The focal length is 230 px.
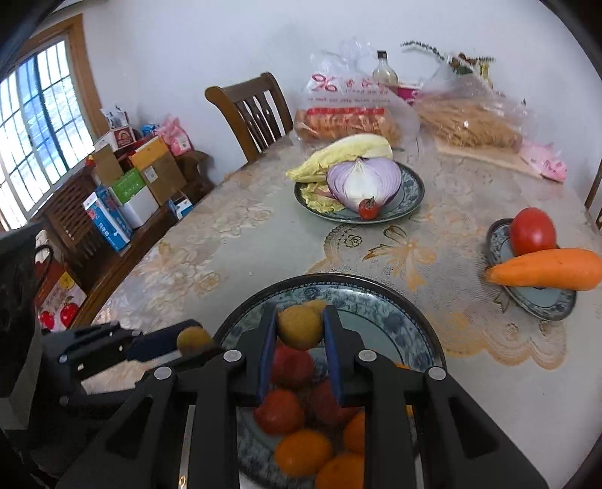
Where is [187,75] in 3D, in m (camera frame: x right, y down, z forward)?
(-0.721, -1.116, 1.003)

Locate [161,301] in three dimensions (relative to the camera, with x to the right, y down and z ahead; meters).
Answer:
(-0.164, 0.057, 0.230)

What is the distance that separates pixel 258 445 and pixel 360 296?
0.141m

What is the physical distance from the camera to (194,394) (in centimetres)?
6.2

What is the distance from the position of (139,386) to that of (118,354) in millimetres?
91

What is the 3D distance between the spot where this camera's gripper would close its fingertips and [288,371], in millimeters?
39

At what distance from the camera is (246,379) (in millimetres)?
71

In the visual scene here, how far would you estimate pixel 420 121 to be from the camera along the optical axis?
1.447ft

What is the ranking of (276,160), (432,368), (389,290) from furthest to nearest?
(276,160) → (389,290) → (432,368)

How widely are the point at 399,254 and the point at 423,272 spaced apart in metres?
0.032

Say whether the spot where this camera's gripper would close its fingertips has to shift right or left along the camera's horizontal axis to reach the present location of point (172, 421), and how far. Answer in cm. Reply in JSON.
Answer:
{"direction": "left", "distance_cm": 4.2}

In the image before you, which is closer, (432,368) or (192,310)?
(432,368)

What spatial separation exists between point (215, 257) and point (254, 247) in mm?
50

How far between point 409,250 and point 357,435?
18.4 cm

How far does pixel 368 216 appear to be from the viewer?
0.753 feet

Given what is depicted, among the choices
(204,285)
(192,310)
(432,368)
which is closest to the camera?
(432,368)

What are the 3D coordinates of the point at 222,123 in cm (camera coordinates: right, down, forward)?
(-49.4, -80.8, 122.6)

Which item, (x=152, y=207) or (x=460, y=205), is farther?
(x=152, y=207)

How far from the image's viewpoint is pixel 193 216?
1.141 ft

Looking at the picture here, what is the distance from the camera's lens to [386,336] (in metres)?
0.159

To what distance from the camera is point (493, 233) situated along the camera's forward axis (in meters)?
0.196

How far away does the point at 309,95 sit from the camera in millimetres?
436

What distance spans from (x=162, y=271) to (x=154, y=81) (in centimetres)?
173.0

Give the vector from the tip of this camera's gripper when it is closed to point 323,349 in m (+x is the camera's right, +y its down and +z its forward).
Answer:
(0.016, 0.037, 0.036)

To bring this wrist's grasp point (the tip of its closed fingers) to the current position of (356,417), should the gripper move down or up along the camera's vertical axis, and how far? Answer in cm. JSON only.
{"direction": "down", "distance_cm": 5.7}

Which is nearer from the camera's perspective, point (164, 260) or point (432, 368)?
point (432, 368)

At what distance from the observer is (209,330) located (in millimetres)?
196
